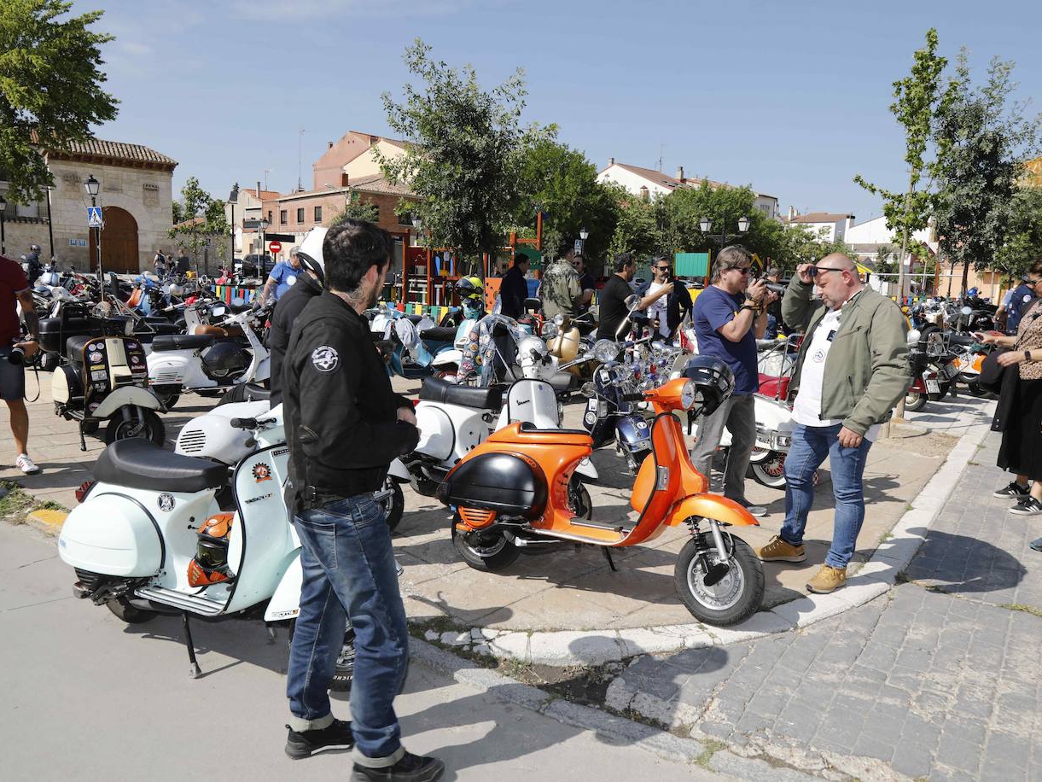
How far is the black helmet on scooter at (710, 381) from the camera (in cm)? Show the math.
Opposite edges: (692, 357), (713, 412)
Physical span ≈ 32.3 cm
Span in pixels = √((713 - 692)² + (412 - 357)²) = 59 px
Focal length ≈ 760 px
Depth = focal length · physical span / span in pixels = 760 · 32.3 / 59 = 416.1 cm
